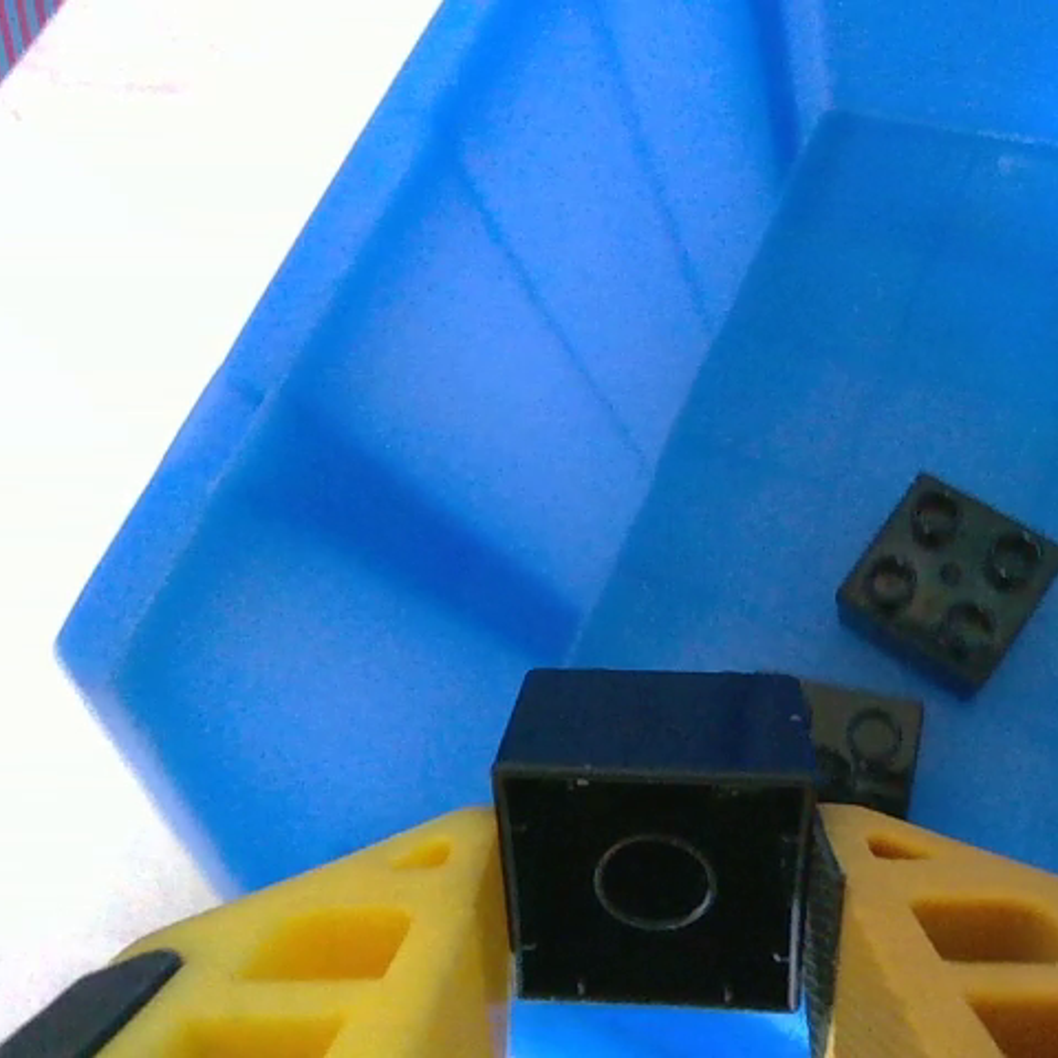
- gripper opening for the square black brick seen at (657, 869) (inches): 1.2
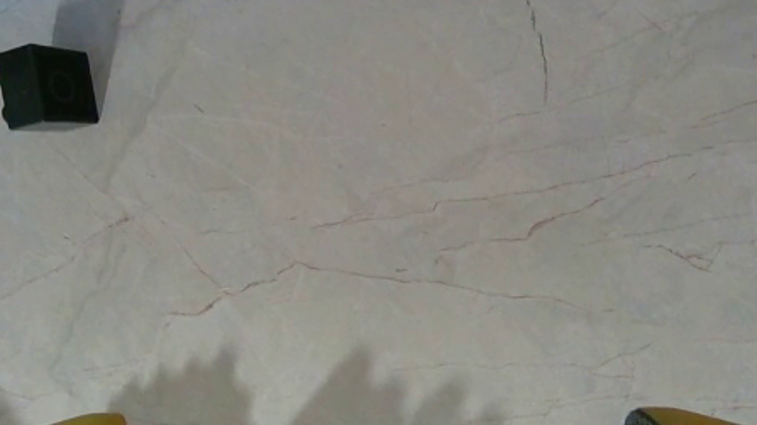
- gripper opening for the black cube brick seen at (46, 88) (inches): 1.4
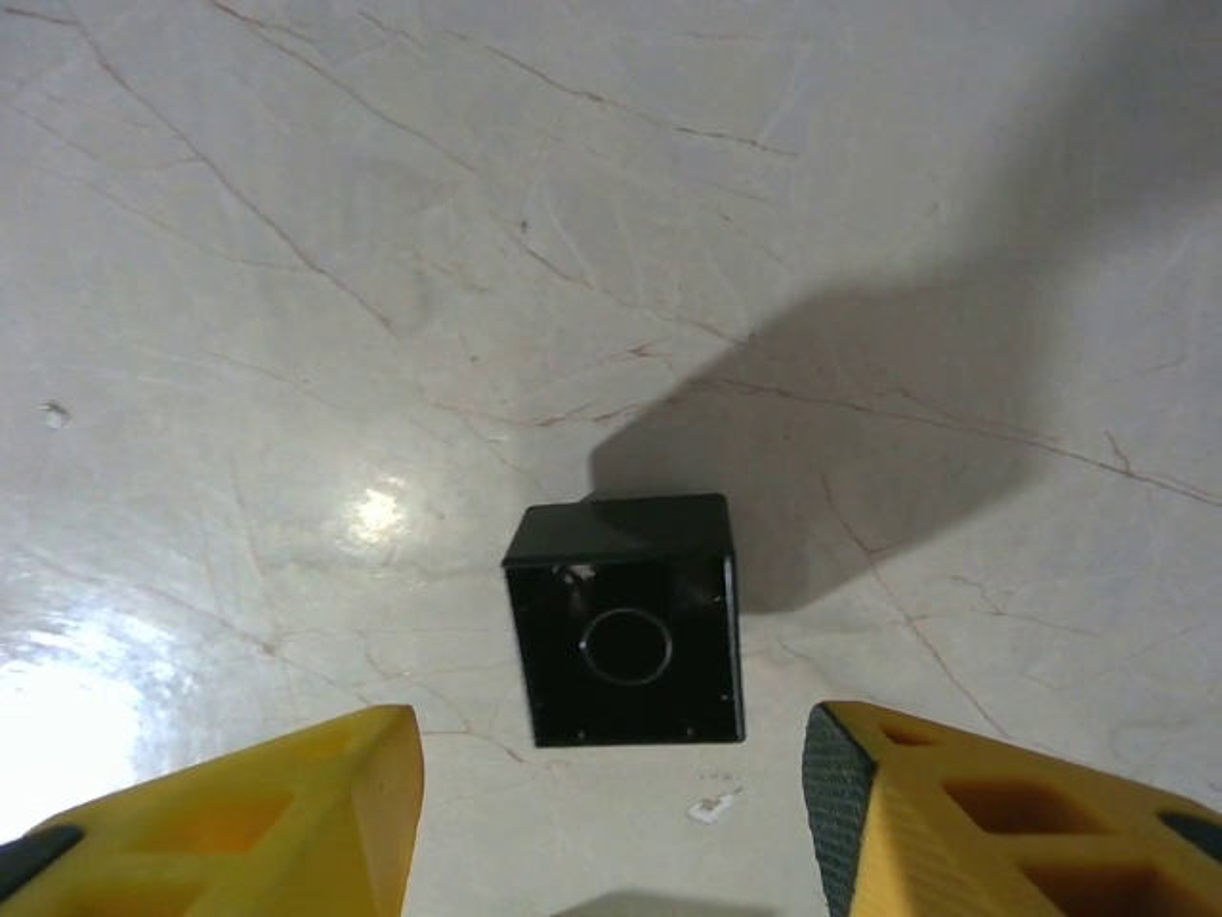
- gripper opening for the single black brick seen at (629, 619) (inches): 1.2
